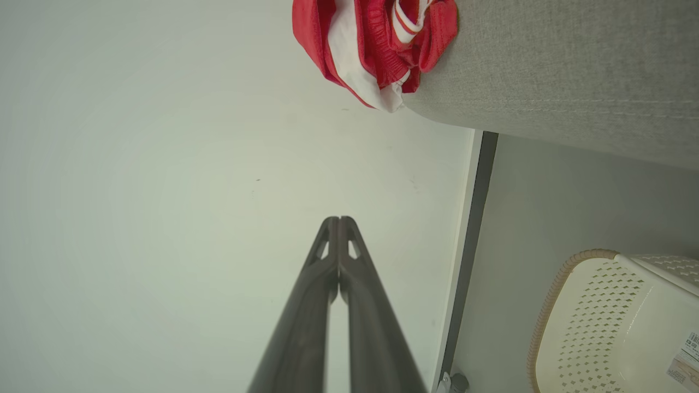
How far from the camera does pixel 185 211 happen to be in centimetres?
63.9

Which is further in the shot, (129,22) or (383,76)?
(129,22)

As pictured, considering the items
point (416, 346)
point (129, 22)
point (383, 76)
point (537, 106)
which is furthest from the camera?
point (416, 346)

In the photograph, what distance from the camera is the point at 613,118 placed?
135mm

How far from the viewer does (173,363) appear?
826 millimetres

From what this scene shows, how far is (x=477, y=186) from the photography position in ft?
2.299

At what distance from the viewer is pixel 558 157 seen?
0.501m

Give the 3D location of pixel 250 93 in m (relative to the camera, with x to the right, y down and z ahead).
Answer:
(-0.205, -0.260, 0.555)

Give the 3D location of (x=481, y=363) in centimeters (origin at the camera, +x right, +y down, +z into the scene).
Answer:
(40.6, 44.4, 78.2)

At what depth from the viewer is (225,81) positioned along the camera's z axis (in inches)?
21.26

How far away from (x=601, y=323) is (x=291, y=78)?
2.326ft

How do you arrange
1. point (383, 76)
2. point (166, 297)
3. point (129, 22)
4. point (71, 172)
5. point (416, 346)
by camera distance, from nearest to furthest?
point (383, 76), point (129, 22), point (71, 172), point (166, 297), point (416, 346)

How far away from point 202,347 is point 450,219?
33.26 inches

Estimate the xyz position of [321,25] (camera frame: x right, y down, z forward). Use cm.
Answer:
(-2.5, -18.4, 25.1)

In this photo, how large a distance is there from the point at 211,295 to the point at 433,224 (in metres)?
0.654

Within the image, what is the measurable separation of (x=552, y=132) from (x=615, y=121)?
0.060 m

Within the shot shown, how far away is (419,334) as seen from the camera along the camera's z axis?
899 millimetres

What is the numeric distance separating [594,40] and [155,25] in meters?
0.668

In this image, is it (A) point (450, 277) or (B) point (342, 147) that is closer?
(B) point (342, 147)

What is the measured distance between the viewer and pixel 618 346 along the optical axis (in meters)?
0.408

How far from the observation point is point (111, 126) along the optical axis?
0.544 m

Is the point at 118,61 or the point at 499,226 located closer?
the point at 118,61

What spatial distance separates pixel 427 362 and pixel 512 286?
1.606 ft
